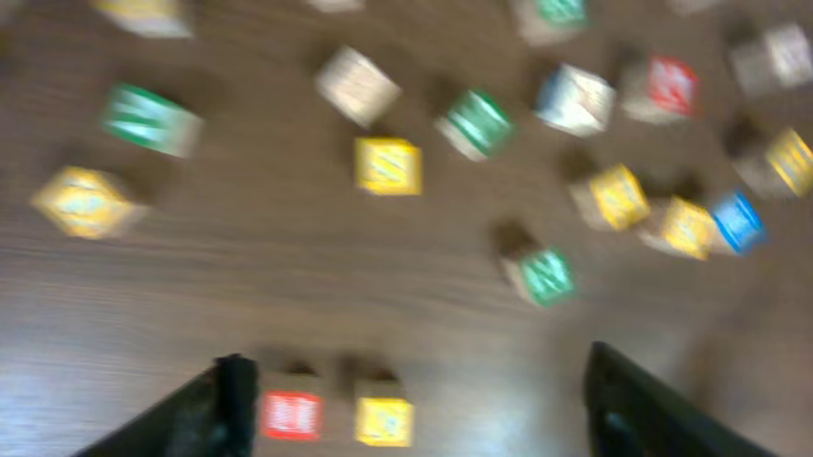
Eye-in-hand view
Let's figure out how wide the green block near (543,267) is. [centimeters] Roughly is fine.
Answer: 3cm
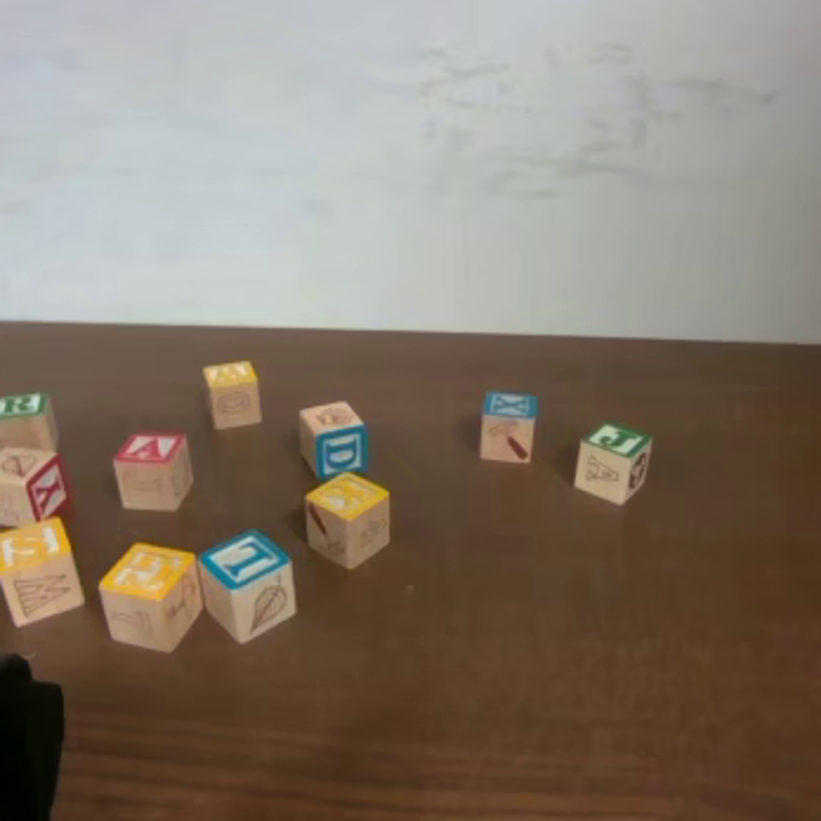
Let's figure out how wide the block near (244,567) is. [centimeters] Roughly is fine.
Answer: 4cm
